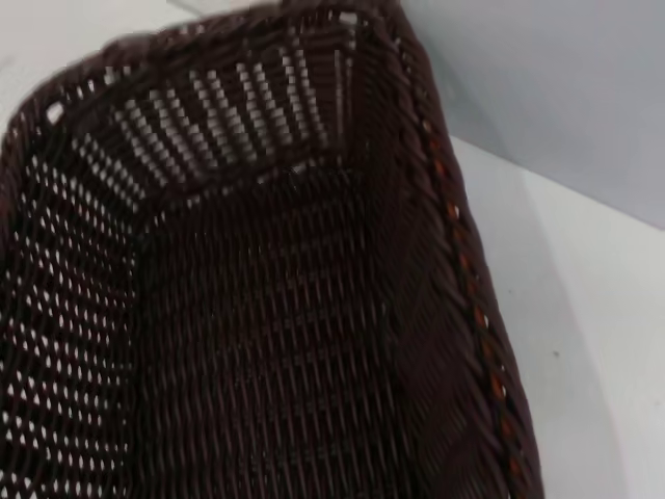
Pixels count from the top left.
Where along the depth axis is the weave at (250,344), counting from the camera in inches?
It's roughly 15.2 inches from the lens.
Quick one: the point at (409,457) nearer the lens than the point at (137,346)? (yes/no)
yes
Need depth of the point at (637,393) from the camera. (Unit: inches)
That's 13.0 inches.
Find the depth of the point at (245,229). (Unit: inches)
The point at (245,229) sits about 17.0 inches away.
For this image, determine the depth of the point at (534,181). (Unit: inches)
Its depth is about 16.0 inches.
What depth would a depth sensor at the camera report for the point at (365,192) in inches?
That's 16.3 inches.
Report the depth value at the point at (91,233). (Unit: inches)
Approximately 15.8 inches.
